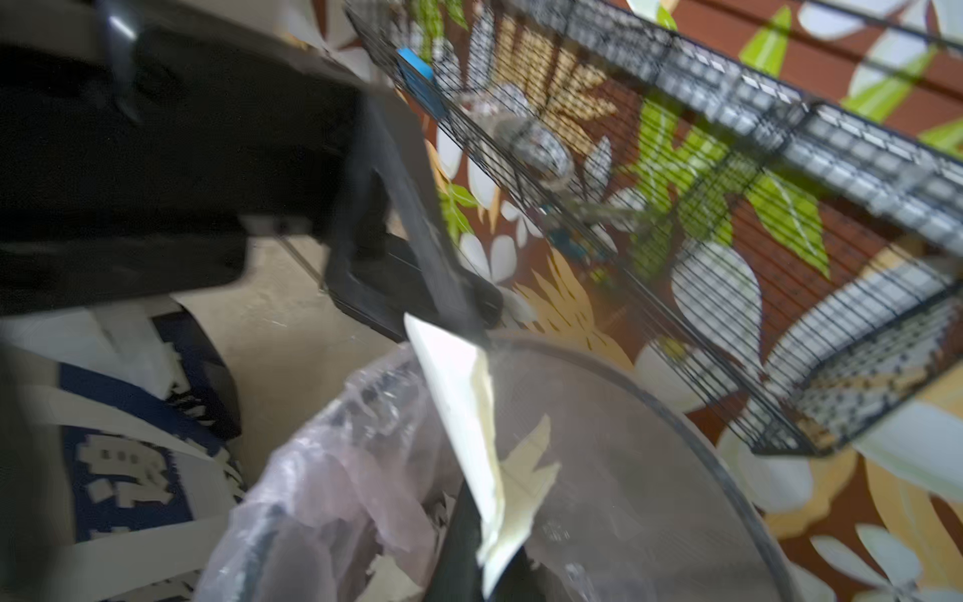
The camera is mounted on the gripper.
How far must you still advance to be level with the torn white paper scrap at (386, 580)? A rough figure will do.
=> 5 cm in the pointing direction.
What left-right and up-down translation of the end effector aligns it with the torn receipt strip, leaving depth alone? A rough figure will do.
=> Move 1 cm to the right and 1 cm up.
You're trying to reach the torn white paper scrap at (386, 580). Move left or right?
=> My answer: left.
I'd like to know the vertical offset, gripper frame, from my fingers' line to the torn white paper scrap at (386, 580). A rough figure will do.
=> Around 14 cm down, I think.
